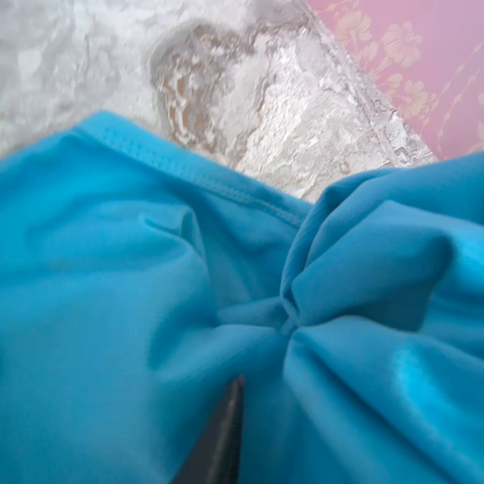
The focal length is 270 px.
Q: From the fingertips, how far forward (along the gripper axis) is the cloth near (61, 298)? Use centimetres.
A: 1.9
Q: sideways move needed to align with the cloth? Use centimetres. Use signs: + is right.
A: -7.8
Q: Up or down relative to the camera picture to get the arm pointing at the cloth?
A: up
